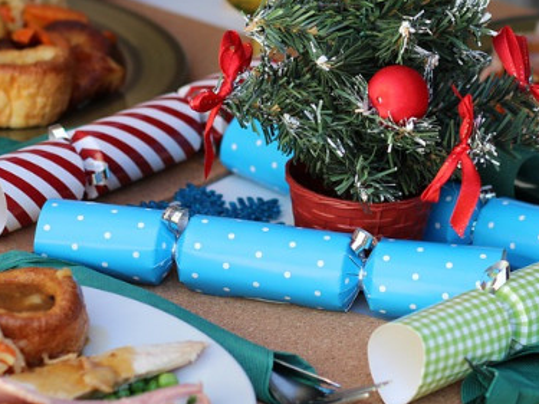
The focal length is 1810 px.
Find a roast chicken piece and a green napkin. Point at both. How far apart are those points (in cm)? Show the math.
Roast chicken piece: pixel (108, 368), depth ~ 78.7 cm
Green napkin: pixel (222, 337), depth ~ 84.7 cm
Offset across the image ~ 4.7 cm
Depth offset = 84.7 - 78.7 = 6.0 cm
Total distance = sqrt(offset across the image**2 + depth offset**2) = sqrt(4.7**2 + 6.0**2) = 7.6 cm
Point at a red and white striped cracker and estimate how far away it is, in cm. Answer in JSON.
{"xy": [76, 163], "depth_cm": 100.5}
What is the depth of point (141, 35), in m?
1.27
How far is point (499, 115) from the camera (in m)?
0.91
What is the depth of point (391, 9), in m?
0.87
